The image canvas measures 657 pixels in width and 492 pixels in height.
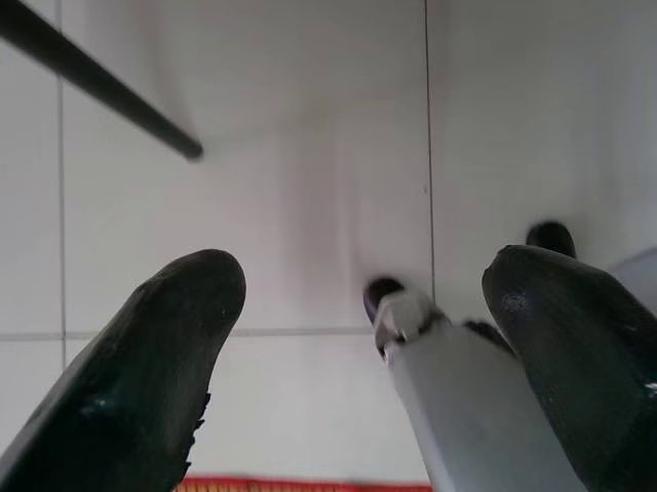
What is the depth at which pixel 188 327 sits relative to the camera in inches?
2.90

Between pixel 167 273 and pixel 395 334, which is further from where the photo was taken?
pixel 395 334

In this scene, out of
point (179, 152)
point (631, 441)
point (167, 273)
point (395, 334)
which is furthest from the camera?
point (179, 152)

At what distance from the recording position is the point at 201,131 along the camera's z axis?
24.93 inches

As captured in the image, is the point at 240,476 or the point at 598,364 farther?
the point at 240,476

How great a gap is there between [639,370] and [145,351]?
0.238 ft

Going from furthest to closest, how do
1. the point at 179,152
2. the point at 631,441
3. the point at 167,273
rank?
the point at 179,152
the point at 167,273
the point at 631,441

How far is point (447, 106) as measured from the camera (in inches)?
24.49

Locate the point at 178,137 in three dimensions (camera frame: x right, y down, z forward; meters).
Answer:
(-0.198, -0.140, 0.546)

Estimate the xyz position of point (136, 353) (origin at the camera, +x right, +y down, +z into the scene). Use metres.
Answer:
(-0.029, 0.016, 0.063)

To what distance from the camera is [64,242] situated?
641mm

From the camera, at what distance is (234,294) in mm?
98

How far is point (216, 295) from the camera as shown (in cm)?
8.7

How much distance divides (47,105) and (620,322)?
782 millimetres

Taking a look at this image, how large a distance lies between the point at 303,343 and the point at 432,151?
34.5 centimetres

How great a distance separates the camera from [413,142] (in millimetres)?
620

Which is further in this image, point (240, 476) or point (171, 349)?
point (240, 476)

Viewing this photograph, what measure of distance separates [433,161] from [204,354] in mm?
584

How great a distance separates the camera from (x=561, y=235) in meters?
0.602

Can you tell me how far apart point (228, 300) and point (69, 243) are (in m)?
0.664

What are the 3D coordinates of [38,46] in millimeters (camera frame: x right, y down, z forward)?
(-208, -142, 298)

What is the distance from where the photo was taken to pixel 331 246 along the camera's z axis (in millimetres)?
619

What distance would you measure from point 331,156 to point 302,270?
175 mm
